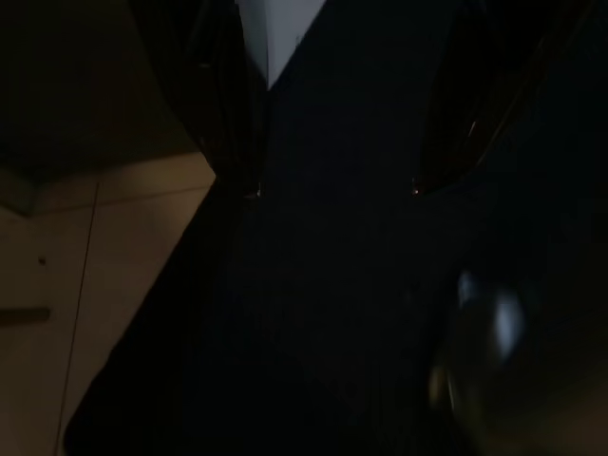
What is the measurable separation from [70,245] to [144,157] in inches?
9.77

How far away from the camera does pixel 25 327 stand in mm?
780

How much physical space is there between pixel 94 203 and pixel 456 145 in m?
0.888

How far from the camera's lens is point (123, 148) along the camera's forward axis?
2.761 feet

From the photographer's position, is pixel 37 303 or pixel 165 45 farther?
pixel 37 303

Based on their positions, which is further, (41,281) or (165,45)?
(41,281)

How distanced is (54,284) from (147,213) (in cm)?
25.2

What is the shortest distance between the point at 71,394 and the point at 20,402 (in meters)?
0.127

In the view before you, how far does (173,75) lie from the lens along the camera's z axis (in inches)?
2.77

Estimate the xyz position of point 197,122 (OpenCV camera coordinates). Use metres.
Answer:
(-0.023, -0.024, 0.079)

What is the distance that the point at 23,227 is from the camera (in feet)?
2.769

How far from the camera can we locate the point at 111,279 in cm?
76.8

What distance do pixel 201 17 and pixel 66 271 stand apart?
88.6 cm

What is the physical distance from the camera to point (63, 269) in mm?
798

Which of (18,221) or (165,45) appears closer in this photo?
(165,45)

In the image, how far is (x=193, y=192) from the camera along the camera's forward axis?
77.9cm

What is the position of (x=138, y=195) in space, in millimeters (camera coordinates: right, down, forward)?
(-356, -84, 806)

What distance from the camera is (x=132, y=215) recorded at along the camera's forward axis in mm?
796

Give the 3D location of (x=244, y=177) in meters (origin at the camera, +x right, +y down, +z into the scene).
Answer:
(-0.016, -0.015, 0.100)

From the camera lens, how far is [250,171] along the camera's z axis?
0.321ft

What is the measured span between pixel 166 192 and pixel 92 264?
8.51 inches
